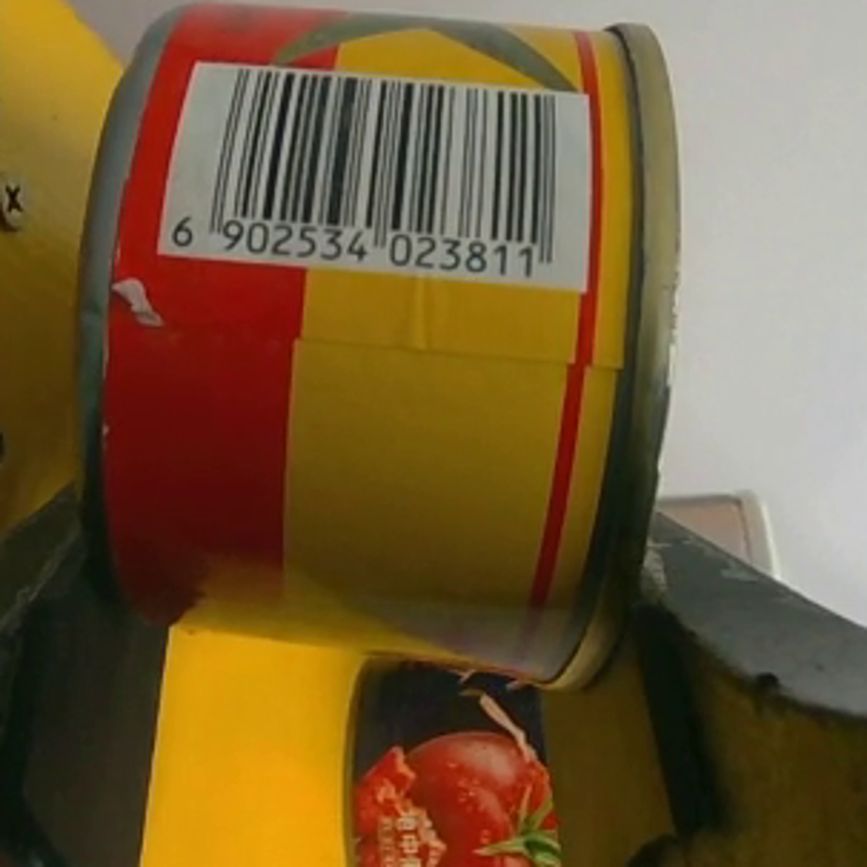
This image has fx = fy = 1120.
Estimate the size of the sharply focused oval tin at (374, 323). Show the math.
Physical size: about 6.1 cm
Opposite edges: (352, 643), (395, 18)
Apparent size = sqrt((395 - 352)^2 + (643 - 18)^2) = 626 px
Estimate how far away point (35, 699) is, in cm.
8.2
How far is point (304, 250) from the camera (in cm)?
9.5
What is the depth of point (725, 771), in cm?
6.6
